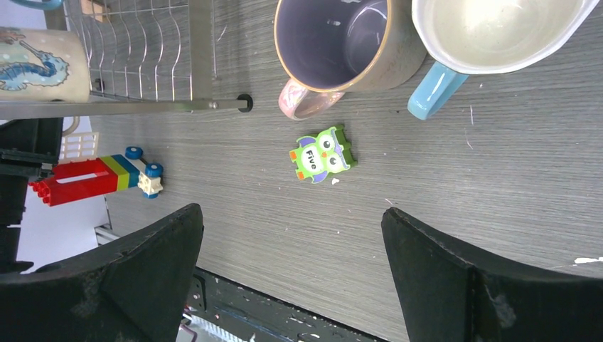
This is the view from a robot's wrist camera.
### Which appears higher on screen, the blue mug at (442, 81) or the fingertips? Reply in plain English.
In the image, the blue mug at (442, 81) appears higher than the fingertips.

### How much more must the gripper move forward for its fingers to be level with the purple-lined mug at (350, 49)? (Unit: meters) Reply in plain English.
Moving straight along its axis, the tool tip reaches the level of the purple-lined mug at (350, 49) after 0.208 meters.

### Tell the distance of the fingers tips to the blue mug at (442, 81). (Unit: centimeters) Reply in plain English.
Distance from the claw tips to the blue mug at (442, 81) is estimated at 12.0 centimeters.

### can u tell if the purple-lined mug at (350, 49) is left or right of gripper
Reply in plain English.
With respect to the fingers, the purple-lined mug at (350, 49) is located on the right.

